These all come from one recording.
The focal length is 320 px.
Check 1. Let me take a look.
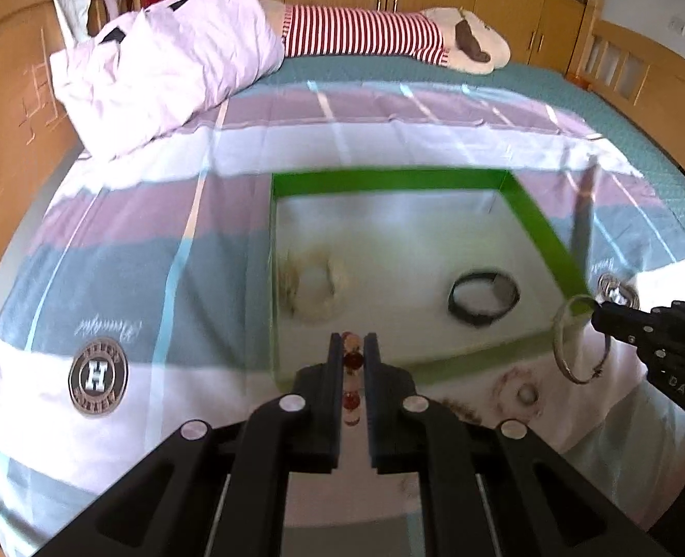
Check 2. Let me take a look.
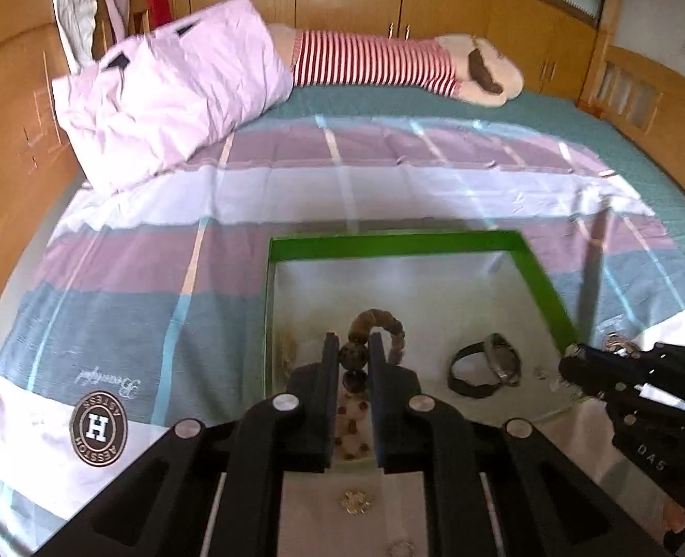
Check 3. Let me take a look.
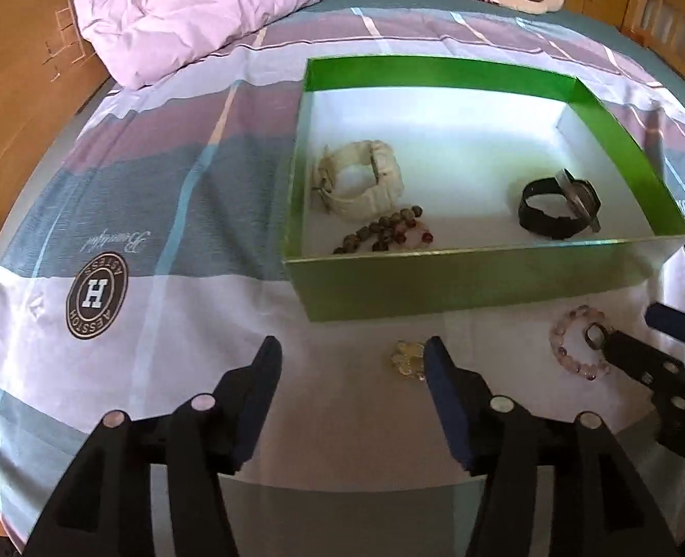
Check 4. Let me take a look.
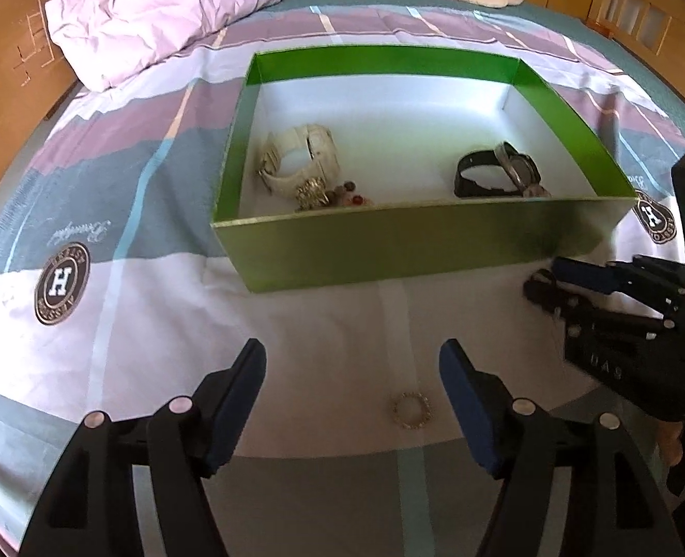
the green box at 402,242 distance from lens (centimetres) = 16.6
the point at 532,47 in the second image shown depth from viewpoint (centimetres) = 94.3
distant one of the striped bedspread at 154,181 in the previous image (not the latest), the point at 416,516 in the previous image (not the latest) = striped bedspread at 154,181 in the previous image (not the latest)
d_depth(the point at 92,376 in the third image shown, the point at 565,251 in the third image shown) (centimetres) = 5.2
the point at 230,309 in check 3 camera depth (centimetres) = 20.0
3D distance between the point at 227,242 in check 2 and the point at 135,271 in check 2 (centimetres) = 13.3
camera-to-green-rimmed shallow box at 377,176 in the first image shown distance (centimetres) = 31.7
